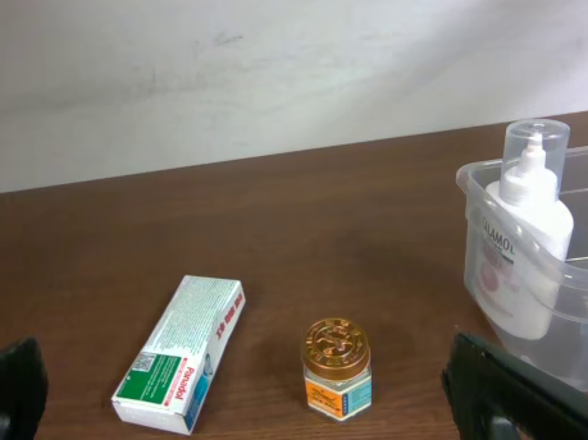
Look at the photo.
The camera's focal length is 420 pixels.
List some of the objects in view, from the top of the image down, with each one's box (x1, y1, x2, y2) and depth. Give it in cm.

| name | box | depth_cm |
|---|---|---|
| white pump bottle | [475, 119, 574, 340] | 25.8 |
| small jar with brown lid | [302, 318, 372, 421] | 23.6 |

